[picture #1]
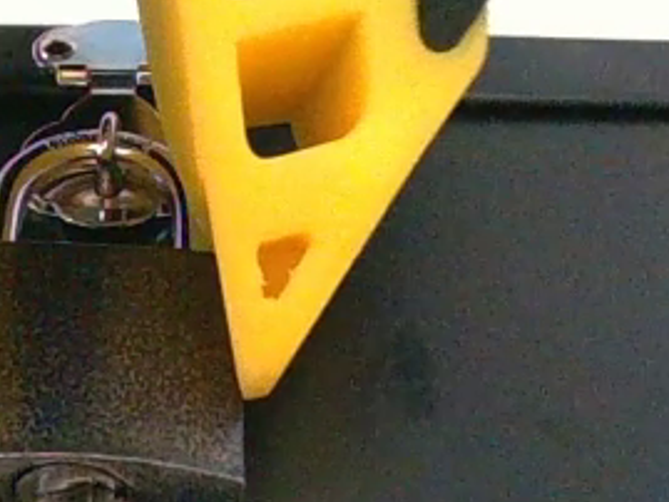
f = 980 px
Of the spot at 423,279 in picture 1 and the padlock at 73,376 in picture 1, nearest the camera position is the padlock at 73,376 in picture 1.
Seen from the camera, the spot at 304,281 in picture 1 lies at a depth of 8.8 centimetres.
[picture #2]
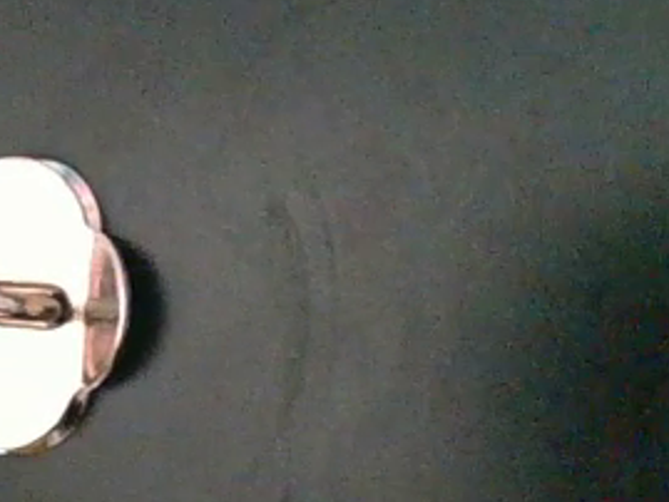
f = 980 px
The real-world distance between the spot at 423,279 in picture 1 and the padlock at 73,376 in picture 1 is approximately 4.7 centimetres.
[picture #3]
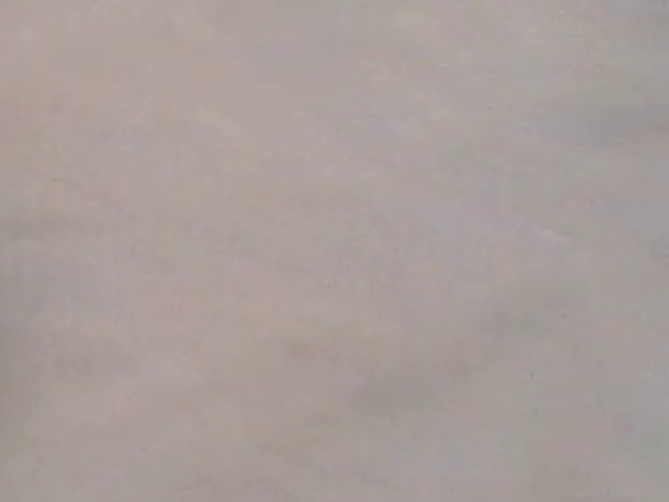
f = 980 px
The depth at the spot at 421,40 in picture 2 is 6.8 centimetres.
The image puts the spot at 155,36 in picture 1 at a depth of 10.1 centimetres.
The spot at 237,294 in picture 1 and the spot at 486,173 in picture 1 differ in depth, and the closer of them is the spot at 237,294 in picture 1.
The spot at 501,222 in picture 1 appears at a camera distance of 12.6 centimetres.
